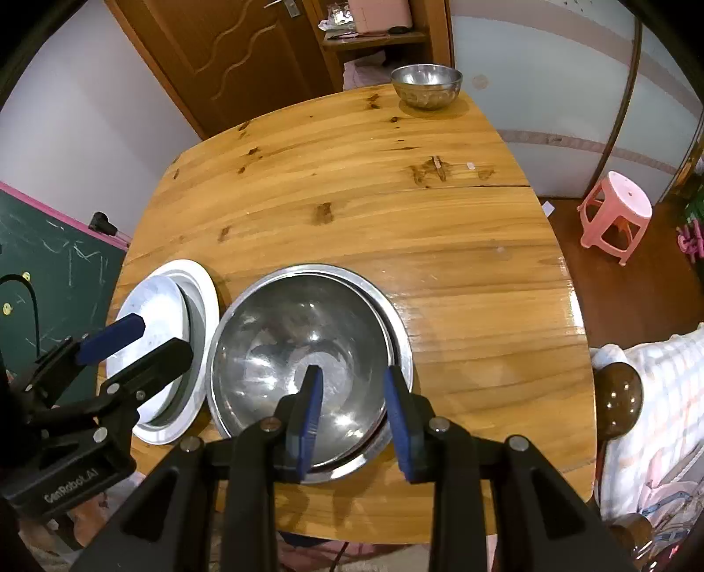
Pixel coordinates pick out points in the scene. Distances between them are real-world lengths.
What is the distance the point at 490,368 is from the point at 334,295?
13.1 cm

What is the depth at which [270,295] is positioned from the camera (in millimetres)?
186

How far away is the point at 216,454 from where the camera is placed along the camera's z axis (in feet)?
0.213

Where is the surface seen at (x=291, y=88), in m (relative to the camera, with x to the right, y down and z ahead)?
(-0.324, -1.131, 1.057)

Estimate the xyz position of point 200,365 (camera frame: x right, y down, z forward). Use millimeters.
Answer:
(-147, 60, 226)

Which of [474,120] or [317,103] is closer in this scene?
[474,120]

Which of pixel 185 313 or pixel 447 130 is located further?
pixel 447 130

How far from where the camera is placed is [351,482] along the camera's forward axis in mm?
177

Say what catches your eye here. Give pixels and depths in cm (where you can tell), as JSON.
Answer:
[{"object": "large steel bowl", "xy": [304, 352], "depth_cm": 19.4}, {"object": "pink stool", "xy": [616, 211]}, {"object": "small steel bowl", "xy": [426, 85], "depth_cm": 26.7}, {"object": "green chalkboard", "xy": [40, 264]}, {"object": "wider white plate", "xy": [207, 304], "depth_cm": 24.9}, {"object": "round wooden table", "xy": [396, 211], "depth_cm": 26.1}]

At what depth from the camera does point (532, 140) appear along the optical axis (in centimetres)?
69.3

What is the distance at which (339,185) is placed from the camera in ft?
0.965

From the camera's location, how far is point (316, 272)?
0.586 ft

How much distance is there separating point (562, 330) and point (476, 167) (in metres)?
0.203

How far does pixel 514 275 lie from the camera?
0.207 meters

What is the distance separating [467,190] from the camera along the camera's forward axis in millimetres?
252

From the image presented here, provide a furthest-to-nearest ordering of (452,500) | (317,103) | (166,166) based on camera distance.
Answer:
(166,166), (317,103), (452,500)

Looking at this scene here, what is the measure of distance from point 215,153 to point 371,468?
572 millimetres

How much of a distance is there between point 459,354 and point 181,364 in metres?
0.188
